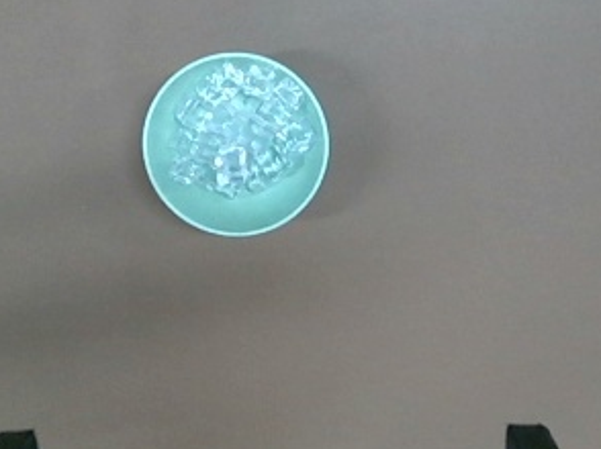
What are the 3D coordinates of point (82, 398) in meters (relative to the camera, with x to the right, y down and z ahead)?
(-0.180, 0.144, 0.677)

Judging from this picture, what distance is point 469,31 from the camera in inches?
23.51

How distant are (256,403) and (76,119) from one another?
27.5 centimetres

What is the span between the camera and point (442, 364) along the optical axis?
2.176ft

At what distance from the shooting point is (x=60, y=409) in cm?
68.0

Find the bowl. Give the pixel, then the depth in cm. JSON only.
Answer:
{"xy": [172, 174], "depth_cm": 59.5}

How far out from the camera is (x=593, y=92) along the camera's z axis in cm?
60.6

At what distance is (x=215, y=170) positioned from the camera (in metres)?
0.599

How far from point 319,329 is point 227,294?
3.16 inches

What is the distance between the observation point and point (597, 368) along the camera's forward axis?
0.661 metres

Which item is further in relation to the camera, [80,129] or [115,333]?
[115,333]

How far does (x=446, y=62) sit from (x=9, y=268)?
0.387m

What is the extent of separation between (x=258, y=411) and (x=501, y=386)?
20.4cm

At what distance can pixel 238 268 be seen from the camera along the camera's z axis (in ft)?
2.121

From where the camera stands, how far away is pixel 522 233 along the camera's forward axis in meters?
0.635

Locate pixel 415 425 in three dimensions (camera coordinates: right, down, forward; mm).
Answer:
(97, 168, 677)

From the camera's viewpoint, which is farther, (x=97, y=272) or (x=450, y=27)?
(x=97, y=272)
